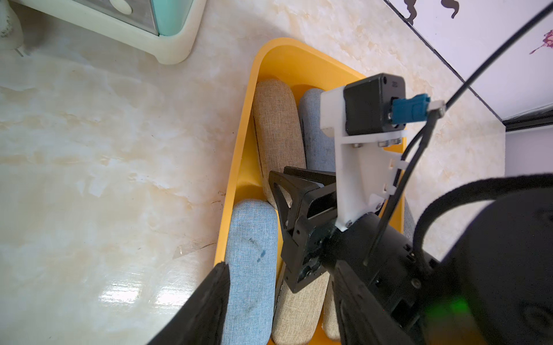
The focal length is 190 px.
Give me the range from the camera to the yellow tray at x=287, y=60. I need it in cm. 22.6
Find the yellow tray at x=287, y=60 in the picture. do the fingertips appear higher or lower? lower
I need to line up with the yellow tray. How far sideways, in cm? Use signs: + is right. +1.1
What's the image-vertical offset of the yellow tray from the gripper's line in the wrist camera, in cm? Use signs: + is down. -9.0
